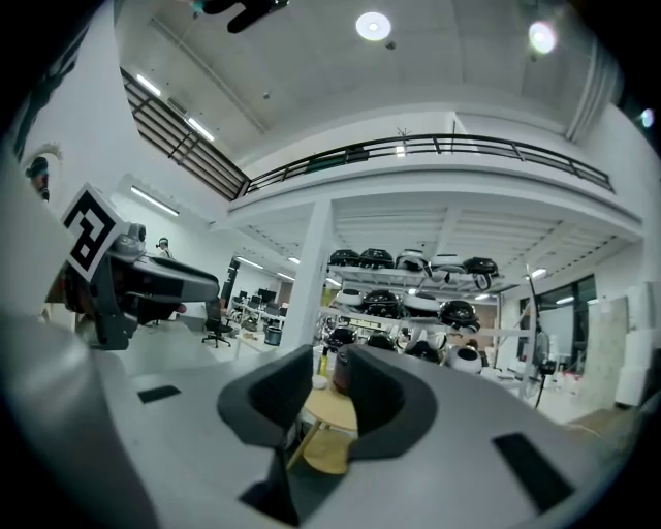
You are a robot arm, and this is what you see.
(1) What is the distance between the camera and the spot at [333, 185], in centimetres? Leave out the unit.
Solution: 178.2
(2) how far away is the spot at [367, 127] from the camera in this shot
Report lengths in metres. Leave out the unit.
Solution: 2.644
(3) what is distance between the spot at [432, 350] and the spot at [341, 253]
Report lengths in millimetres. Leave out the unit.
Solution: 1189
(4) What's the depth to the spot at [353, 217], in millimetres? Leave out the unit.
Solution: 2387
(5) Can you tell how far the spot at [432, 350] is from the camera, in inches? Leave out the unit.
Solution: 41.0
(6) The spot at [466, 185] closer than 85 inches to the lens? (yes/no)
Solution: yes
